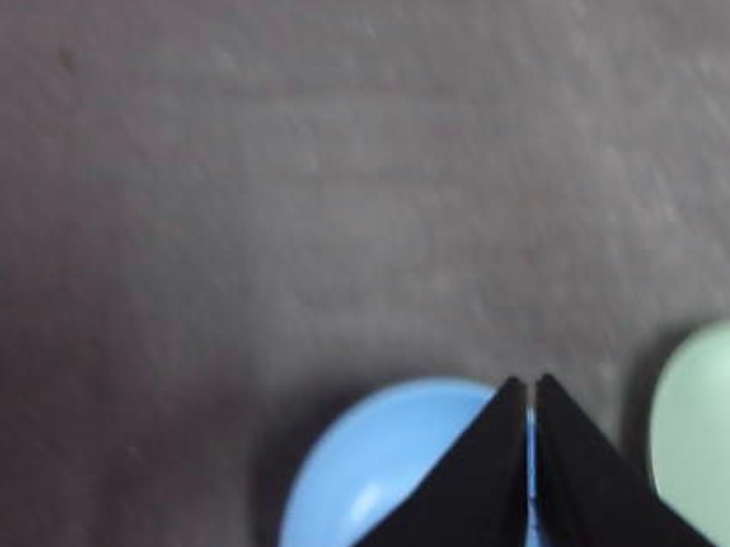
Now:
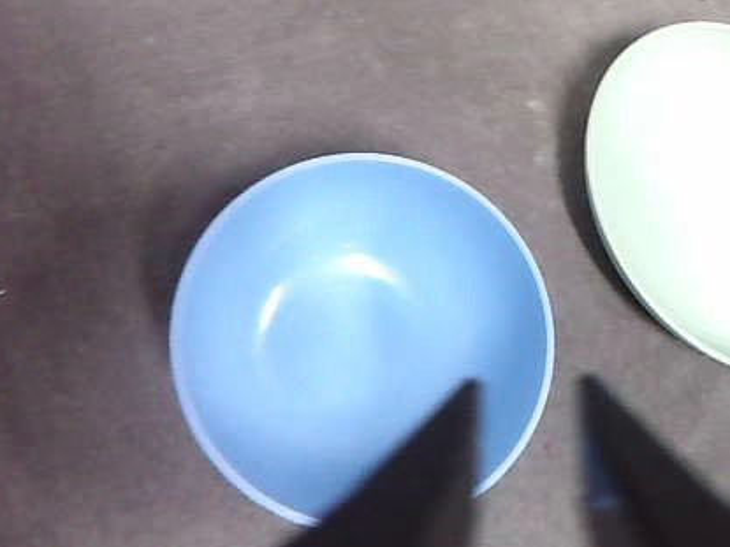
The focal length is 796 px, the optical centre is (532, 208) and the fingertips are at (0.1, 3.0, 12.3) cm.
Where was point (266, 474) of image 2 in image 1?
out of view
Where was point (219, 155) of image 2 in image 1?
[339, 366]
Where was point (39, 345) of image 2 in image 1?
[150, 506]
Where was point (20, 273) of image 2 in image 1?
[151, 438]
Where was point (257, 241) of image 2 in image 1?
[365, 452]
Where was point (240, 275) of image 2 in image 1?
[345, 479]
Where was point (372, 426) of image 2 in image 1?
out of view
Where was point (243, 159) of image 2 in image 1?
[358, 371]
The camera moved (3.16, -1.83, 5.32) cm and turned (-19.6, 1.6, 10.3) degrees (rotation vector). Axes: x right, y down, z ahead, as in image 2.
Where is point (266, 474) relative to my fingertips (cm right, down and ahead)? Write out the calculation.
In image 1: out of view, so can't triangulate
Depth by eye: about 27.4 cm
Right of the camera = (x - centre x) * depth / focal length = (266 - 532) * 27.4 / 796 = -9.2 cm
Down from the camera = (y - centre y) * depth / focal length = (474 - 208) * 27.4 / 796 = 9.2 cm
From the fingertips = (right, down, depth) - fingertips = (-9.2, 9.2, 27.4) - (0.1, 3.0, 12.3) = (-9.3, 6.2, 15.1) cm
Would closing now pinch that exact spot? no
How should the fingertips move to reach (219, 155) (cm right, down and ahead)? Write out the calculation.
In image 1: (339, 366)
Lens distortion: small
Corrected for the turn = (339, 366) rotated by (19.6, -1.6, -10.3) degrees = (325, 126)
Disparity in x = 325 - 219 = 106 px
Pixels from centre = 325 - 532 = -207 px
Depth = (focal length * move right - pixels from centre * move ahead) / disparity = (796 * 3.16 - (-207) * 5.32) / 106 = (2515.36 - (-1101.24)) / 106 = 3616.6 / 106 = 34.1 cm
Right of the camera = (x - centre x) * depth / focal length = (219 - 532) * 34.1 / 796 = -13.4 cm
Down from the camera = (y - centre y) * depth / focal length = (155 - 208) * 34.1 / 796 = -2.3 cm
From the fingertips = (right, down, depth) - fingertips = (-13.4, -2.3, 34.1) - (0.1, 3.0, 12.3) = (-13.5, -5.3, 21.8) cm
Would closing now pinch that exact spot? no
